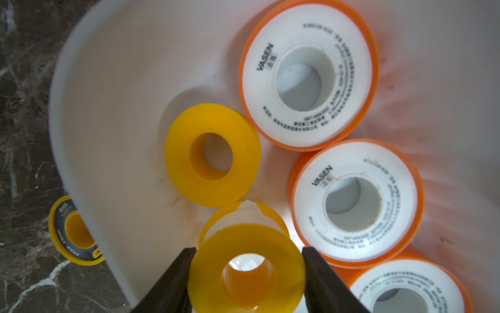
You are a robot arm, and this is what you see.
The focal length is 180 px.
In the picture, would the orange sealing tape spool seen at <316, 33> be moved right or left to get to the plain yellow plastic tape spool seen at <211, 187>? Left
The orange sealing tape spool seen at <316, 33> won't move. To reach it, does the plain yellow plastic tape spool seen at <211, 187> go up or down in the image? Up
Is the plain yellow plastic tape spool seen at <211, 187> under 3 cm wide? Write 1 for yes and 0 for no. 0
